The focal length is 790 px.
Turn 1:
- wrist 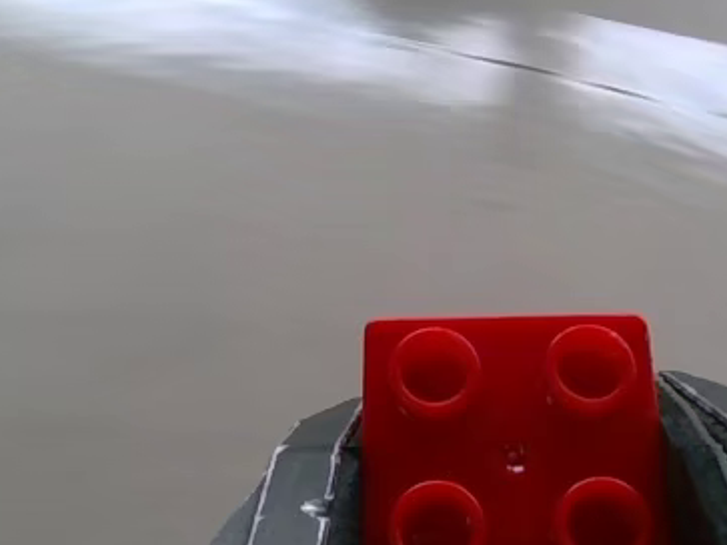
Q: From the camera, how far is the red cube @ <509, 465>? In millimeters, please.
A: 79 mm
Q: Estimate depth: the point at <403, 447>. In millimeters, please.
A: 81 mm
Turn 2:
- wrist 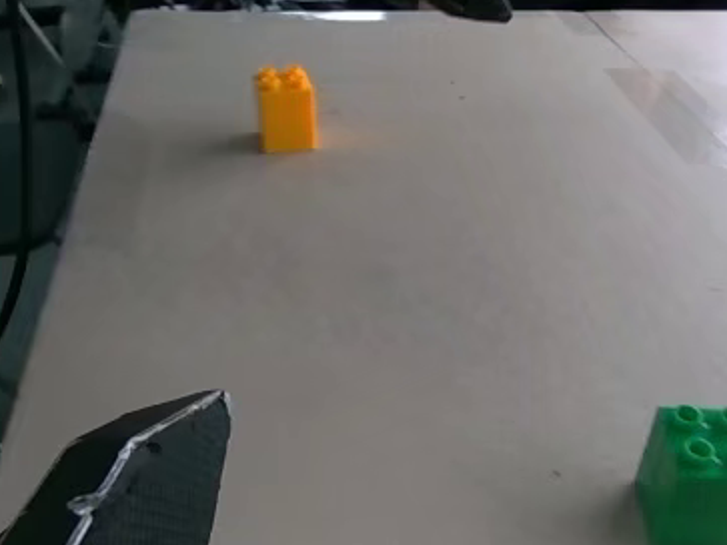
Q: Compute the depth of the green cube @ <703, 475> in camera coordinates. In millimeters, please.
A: 221 mm
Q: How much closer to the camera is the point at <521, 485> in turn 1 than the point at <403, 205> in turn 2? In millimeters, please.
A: 346 mm
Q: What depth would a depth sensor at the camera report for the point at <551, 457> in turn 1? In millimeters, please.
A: 79 mm
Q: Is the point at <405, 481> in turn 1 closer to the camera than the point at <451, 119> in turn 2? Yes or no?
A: yes
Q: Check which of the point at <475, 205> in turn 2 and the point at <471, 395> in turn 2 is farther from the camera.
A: the point at <475, 205> in turn 2
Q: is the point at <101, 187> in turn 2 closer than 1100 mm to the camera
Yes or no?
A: yes
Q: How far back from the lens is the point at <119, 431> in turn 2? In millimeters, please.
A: 81 mm
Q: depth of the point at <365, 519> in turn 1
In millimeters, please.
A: 79 mm
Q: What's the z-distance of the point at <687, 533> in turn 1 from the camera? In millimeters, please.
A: 69 mm
